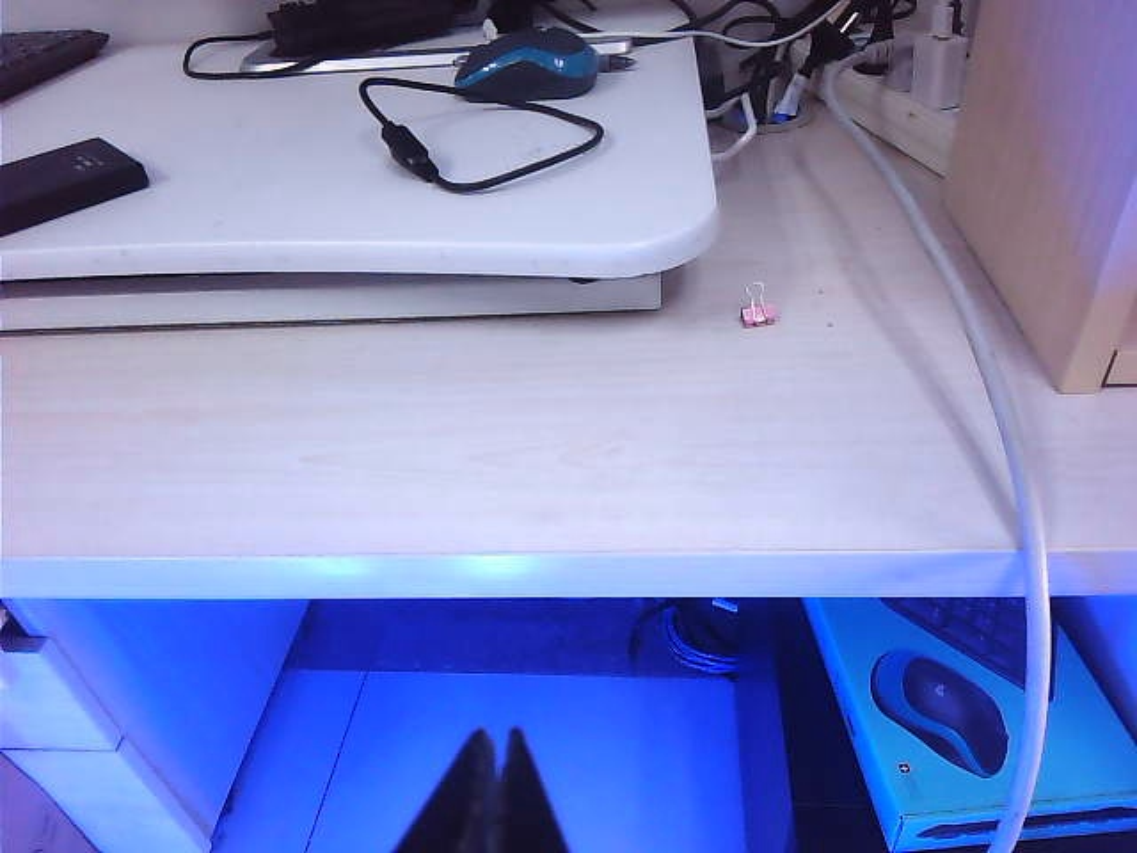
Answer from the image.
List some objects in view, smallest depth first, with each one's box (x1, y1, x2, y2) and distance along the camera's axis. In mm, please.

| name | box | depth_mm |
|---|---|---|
| white cable | [823, 43, 1052, 853] | 281 |
| wooden cabinet | [945, 0, 1137, 393] | 360 |
| pink binder clip | [741, 283, 778, 329] | 413 |
| white raised desk stand | [0, 43, 716, 331] | 439 |
| black power bank | [0, 139, 149, 235] | 447 |
| black cable | [359, 76, 604, 194] | 452 |
| blue keyboard mouse box | [807, 599, 1137, 851] | 516 |
| blue computer mouse | [455, 28, 600, 101] | 517 |
| blue computer mouse | [871, 650, 1009, 778] | 524 |
| white power strip | [791, 41, 959, 176] | 525 |
| black keyboard | [881, 597, 1027, 688] | 570 |
| black keyboard | [0, 30, 108, 101] | 680 |

